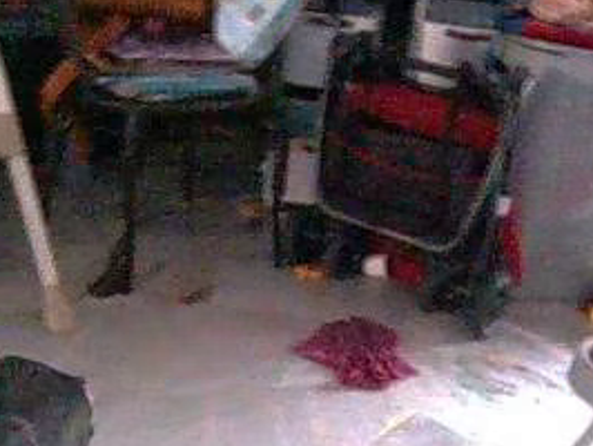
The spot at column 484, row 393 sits 1.6m from the camera.
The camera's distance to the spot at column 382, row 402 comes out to 1.5m.
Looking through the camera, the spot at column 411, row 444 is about 1.4m away.
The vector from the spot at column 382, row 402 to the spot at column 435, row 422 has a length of 0.1m.
